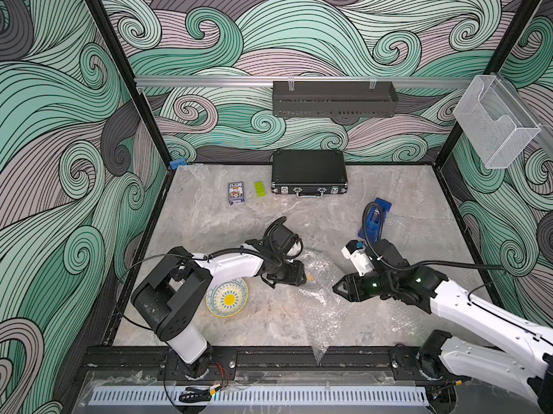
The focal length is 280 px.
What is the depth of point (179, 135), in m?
1.177
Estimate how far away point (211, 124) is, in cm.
113.9
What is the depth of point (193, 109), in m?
1.083
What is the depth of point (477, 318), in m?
0.489
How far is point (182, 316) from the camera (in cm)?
46.0
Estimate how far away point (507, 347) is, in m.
0.458
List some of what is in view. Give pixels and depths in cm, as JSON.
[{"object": "green toy brick", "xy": [259, 187], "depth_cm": 113.8}, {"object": "black hard case", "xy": [299, 172], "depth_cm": 114.6}, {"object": "blue toy brick", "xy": [175, 164], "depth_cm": 124.6}, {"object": "yellow centre patterned bowl", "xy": [228, 300], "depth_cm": 85.7}, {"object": "blue playing cards box", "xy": [235, 189], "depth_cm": 112.5}]
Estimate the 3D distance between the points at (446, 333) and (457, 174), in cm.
70.9
